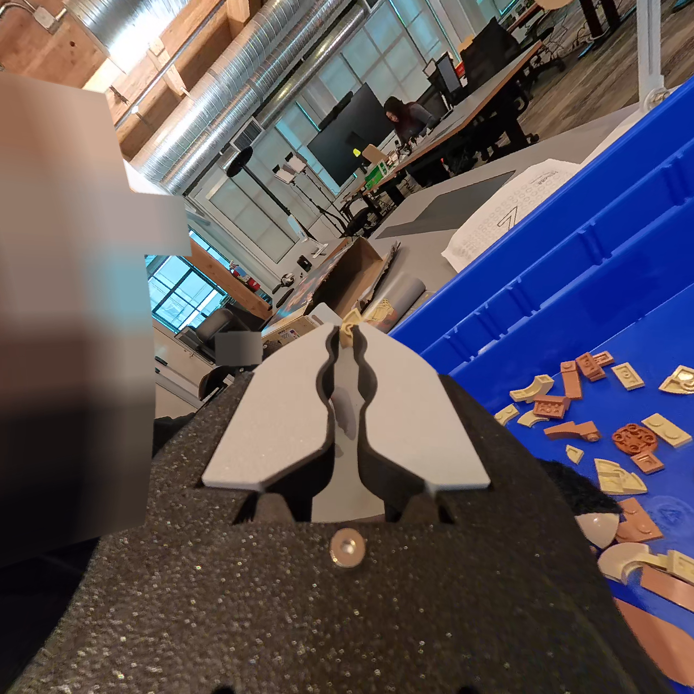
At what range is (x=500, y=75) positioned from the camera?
209.7 cm

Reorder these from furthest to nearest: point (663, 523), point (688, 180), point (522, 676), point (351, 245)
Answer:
point (351, 245) > point (688, 180) > point (663, 523) > point (522, 676)

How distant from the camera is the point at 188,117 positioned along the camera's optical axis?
3897 millimetres

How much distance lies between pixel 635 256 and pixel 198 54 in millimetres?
5927

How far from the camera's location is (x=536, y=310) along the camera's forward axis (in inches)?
7.22

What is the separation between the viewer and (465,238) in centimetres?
39.2

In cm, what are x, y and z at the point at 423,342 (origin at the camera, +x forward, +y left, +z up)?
(19.3, -5.0, 0.3)

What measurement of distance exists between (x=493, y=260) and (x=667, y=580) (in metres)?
0.157

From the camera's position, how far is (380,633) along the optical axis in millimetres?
41

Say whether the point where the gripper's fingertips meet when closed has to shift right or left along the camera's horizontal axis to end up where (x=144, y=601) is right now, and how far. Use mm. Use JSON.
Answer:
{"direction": "left", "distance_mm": 30}

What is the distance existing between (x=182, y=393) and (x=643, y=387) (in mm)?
3783

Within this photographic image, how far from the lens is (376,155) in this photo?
3.322 meters

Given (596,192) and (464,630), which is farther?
(596,192)

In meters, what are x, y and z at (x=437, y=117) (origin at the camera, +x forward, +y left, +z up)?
(3.258, -1.013, 2.571)

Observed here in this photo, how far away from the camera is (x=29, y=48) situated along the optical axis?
2209 millimetres

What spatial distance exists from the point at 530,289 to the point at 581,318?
0.040 metres

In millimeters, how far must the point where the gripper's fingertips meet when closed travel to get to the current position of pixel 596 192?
156

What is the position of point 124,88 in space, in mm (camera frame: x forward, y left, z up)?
(3393, 2597, 3014)

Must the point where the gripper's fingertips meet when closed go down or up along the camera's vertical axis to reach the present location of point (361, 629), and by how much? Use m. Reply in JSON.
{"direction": "down", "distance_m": 0.049}

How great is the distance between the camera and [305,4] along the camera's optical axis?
395.0 centimetres

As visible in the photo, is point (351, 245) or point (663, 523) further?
point (351, 245)

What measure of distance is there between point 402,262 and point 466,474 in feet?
1.820

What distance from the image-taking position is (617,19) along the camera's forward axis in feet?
9.852

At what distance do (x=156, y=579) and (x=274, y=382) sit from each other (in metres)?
0.053

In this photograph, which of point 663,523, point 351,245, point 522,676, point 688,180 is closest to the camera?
point 522,676

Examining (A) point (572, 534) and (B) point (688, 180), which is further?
(B) point (688, 180)

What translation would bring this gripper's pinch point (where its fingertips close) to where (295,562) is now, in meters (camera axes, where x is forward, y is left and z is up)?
(-0.097, 0.008, -0.045)
